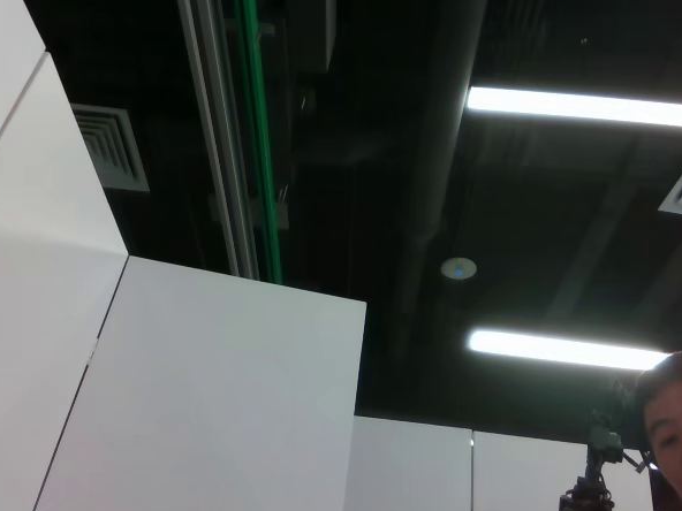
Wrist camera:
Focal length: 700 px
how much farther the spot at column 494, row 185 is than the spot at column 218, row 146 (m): 0.59
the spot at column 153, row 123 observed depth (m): 2.66
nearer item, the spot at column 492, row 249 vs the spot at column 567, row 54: spot at column 567, row 54
